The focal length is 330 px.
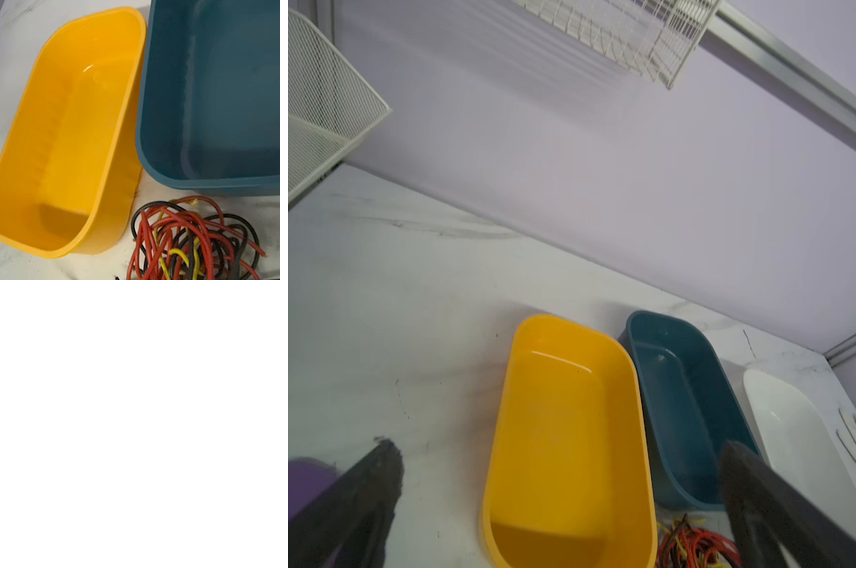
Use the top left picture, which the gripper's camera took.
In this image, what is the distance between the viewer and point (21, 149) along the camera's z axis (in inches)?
14.86

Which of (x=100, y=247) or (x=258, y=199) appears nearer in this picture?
(x=258, y=199)

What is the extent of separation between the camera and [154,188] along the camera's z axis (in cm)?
31.6

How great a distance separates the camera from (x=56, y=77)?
16.30 inches

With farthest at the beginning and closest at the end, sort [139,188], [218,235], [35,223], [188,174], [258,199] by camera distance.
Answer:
[35,223] → [139,188] → [188,174] → [258,199] → [218,235]

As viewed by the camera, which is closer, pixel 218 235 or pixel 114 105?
pixel 218 235

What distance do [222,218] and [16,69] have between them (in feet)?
1.455

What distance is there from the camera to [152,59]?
295 mm

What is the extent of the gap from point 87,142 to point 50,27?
254 millimetres

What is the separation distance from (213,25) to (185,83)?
0.069m

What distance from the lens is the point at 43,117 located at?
0.401m

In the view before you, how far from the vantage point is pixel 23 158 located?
0.379 metres

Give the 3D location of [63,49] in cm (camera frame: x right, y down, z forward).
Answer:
(-9.7, -10.5, 40.8)

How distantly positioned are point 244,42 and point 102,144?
18.0 centimetres

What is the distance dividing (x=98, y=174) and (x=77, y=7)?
292 millimetres

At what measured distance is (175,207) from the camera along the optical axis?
0.818 ft

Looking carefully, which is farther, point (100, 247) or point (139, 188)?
point (139, 188)

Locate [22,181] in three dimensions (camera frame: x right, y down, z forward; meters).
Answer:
(-0.138, 0.046, 0.378)

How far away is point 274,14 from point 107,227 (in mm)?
243

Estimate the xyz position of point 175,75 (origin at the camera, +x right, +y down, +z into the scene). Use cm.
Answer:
(3.5, -6.0, 32.4)

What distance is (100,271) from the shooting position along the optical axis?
1.030 ft

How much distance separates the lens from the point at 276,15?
31.2 cm

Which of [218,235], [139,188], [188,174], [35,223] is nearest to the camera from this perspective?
[218,235]
